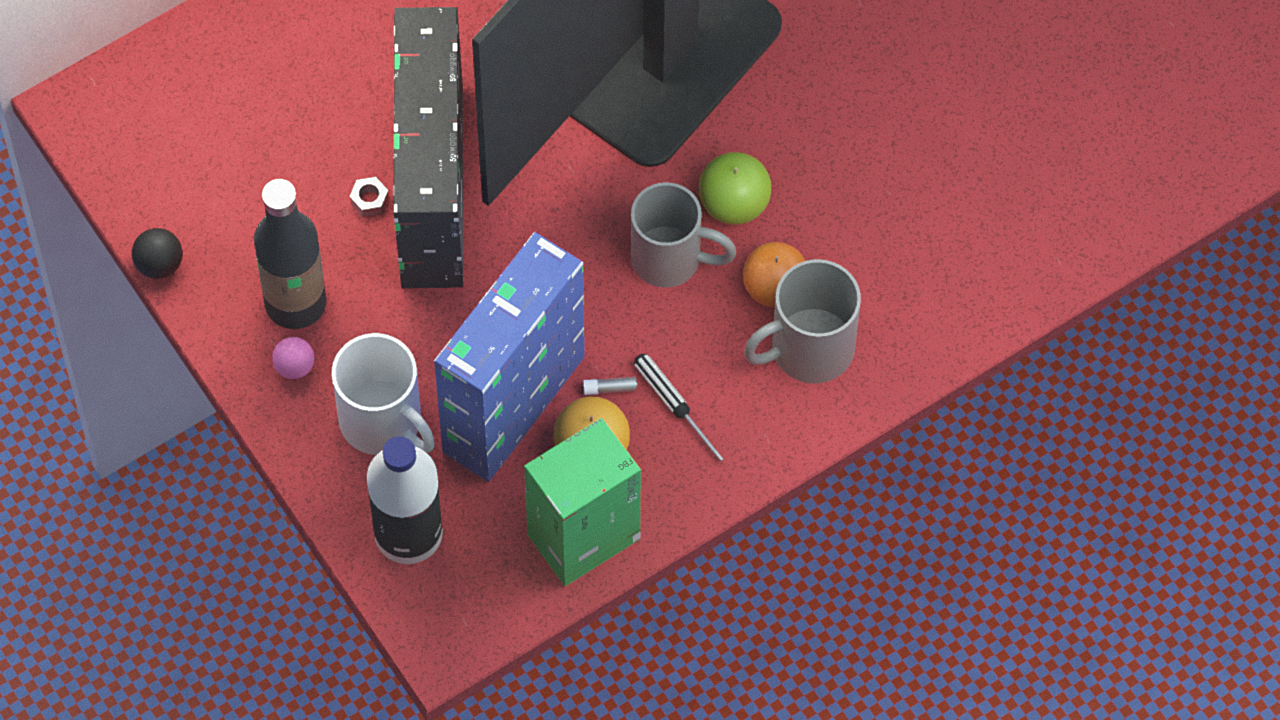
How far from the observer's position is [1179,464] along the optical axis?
17.518 ft

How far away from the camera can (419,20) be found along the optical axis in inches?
169.94

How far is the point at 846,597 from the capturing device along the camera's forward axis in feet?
17.287

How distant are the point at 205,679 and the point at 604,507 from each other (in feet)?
3.929

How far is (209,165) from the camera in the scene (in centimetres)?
443.7

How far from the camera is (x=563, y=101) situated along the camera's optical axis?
433.1 cm

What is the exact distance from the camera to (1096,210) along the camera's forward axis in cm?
442.1

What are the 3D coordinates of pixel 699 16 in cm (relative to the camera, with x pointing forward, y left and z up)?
(449.6, -5.9, 33.9)

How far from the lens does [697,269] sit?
14.413ft

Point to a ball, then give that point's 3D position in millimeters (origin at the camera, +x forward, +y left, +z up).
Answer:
[157, 253], at (4346, 461, 102)

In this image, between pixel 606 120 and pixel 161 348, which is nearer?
pixel 606 120

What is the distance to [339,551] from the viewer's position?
4.271 m

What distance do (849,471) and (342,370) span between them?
46.94 inches

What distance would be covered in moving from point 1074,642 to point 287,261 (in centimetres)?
137.4

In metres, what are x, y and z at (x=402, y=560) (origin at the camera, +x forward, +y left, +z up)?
(4.259, 0.222, -0.188)

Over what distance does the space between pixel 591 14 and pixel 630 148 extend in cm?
22.5

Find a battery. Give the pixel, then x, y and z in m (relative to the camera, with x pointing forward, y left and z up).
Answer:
(610, 385), at (4.327, 0.028, -0.024)

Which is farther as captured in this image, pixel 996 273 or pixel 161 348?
pixel 161 348

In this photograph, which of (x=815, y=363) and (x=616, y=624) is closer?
(x=815, y=363)
